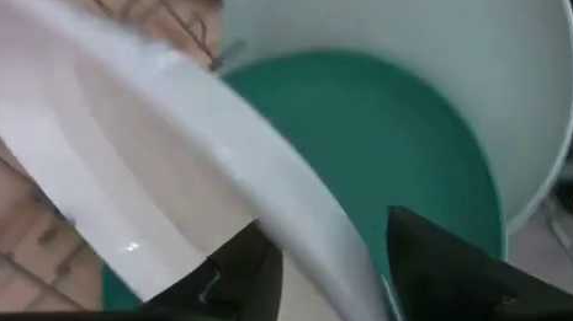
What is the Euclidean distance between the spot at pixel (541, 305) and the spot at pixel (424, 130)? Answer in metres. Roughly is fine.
0.18m

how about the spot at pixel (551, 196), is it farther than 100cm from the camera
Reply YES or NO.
YES

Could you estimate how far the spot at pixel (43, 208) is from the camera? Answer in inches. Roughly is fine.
11in

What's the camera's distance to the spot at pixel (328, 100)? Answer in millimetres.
252mm

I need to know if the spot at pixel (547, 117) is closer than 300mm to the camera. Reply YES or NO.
YES

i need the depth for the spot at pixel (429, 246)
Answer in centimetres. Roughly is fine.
8cm

